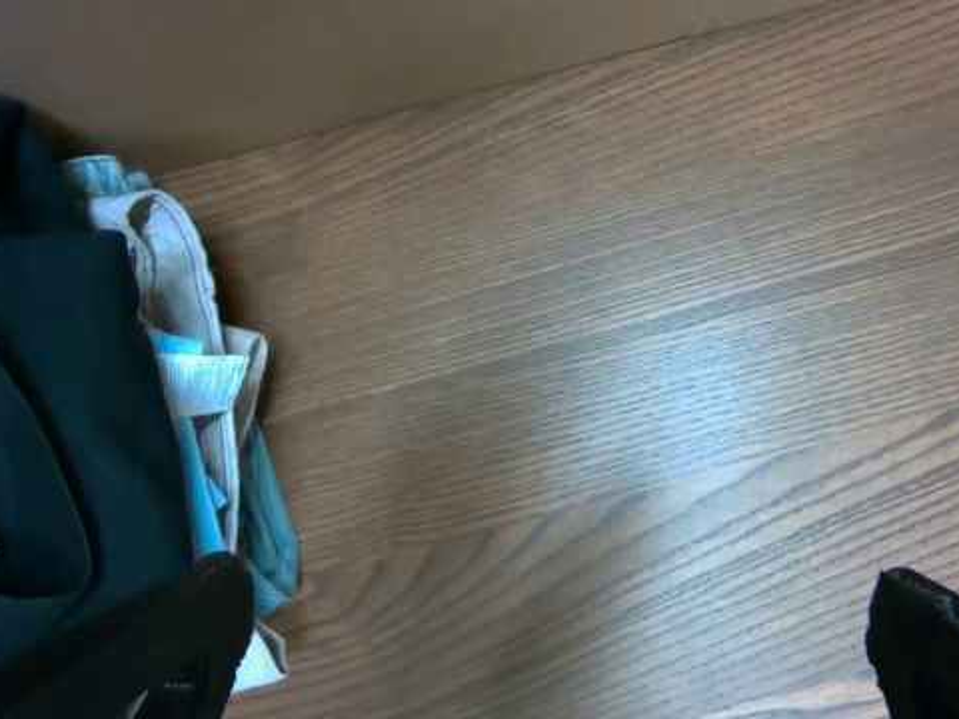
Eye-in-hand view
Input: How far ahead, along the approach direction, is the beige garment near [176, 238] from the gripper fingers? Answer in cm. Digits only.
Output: 23.7
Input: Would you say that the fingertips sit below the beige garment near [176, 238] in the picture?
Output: yes
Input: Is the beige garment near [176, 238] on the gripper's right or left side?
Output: left
